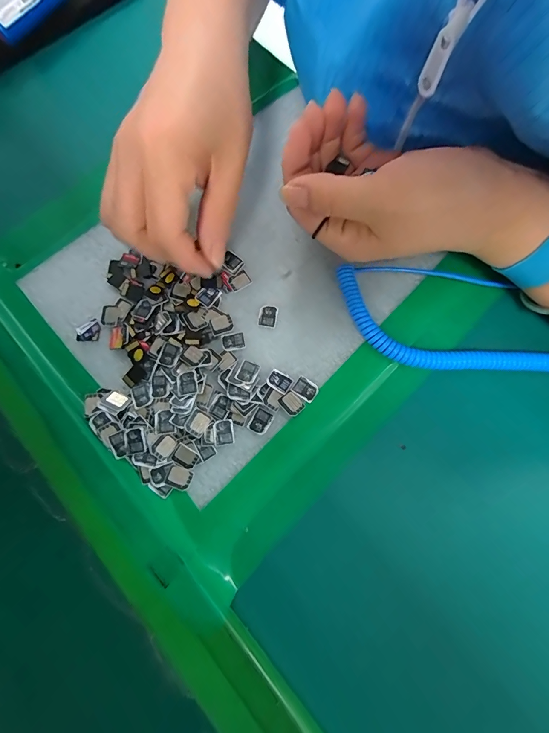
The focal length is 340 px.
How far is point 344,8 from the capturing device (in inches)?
6.44

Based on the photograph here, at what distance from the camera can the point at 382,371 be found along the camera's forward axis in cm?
21.6

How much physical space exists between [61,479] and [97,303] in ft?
0.375

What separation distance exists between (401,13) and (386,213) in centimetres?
8.5

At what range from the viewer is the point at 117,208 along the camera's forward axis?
0.188 m

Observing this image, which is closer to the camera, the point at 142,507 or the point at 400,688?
the point at 142,507

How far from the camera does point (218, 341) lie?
0.222m

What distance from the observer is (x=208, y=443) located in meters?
0.202

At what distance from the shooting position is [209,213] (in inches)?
7.95

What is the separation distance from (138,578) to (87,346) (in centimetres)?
14.2

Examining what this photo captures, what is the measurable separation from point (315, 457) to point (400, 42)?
218 millimetres

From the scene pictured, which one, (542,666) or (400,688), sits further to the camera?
(542,666)

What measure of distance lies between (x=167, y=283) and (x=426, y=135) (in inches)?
7.33

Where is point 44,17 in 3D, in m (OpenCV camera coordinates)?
(-0.192, -0.291, 0.283)

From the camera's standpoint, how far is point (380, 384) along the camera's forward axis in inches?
8.48

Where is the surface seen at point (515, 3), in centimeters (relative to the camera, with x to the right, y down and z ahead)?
(8.0, -12.0, 11.2)

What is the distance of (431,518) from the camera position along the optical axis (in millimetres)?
528

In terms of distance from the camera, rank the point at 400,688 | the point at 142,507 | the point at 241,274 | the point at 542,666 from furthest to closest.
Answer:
the point at 542,666
the point at 400,688
the point at 241,274
the point at 142,507

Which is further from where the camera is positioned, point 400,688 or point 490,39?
point 400,688

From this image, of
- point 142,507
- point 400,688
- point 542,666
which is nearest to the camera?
point 142,507

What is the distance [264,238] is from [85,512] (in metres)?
0.203

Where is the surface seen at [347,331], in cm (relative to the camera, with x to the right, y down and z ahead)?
(4.8, -2.3, 22.2)

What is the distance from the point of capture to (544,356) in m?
0.207
